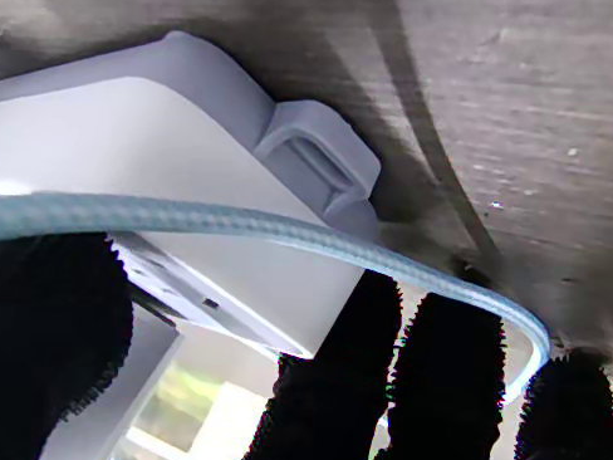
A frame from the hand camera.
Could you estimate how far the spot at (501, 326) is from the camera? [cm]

roughly 13.0 centimetres

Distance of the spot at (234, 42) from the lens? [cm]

roughly 9.5 centimetres

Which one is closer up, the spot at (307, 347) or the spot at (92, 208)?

the spot at (92, 208)

